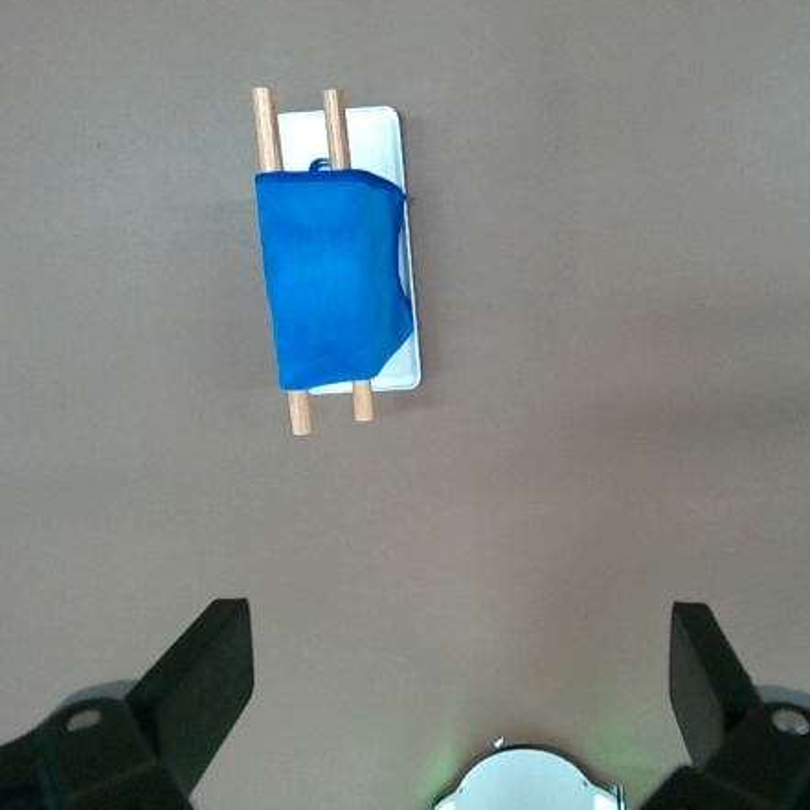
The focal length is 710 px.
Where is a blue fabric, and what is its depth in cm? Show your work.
Pixel: (329, 223)
Opposite edges: (327, 172), (349, 378)
Size in the image = √((349 - 327)² + (378 - 172)²) = 207 px
True size ≈ 14.8 cm
Distance from the camera = focal length · true size / size in the image = 710 · 14.8 / 207 = 50.8 cm
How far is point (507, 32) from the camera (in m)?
0.588
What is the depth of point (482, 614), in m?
0.691
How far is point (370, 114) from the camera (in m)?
0.592
